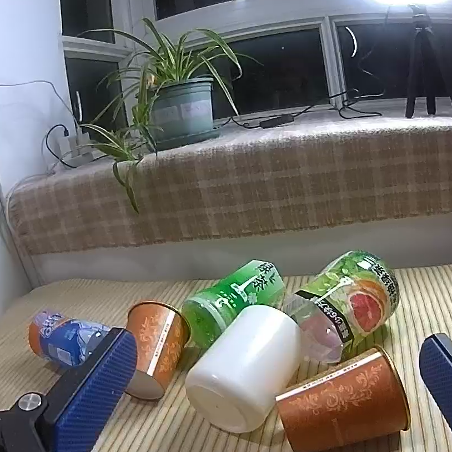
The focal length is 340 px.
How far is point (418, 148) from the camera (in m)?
0.427
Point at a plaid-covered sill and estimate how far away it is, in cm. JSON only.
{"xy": [272, 184], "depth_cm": 47.0}
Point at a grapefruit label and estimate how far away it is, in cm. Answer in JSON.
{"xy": [347, 304], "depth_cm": 29.9}
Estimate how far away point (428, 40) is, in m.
0.460
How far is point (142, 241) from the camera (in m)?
0.528
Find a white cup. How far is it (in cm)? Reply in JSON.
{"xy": [243, 373], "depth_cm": 24.4}
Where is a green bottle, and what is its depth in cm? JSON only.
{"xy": [231, 304], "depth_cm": 35.8}
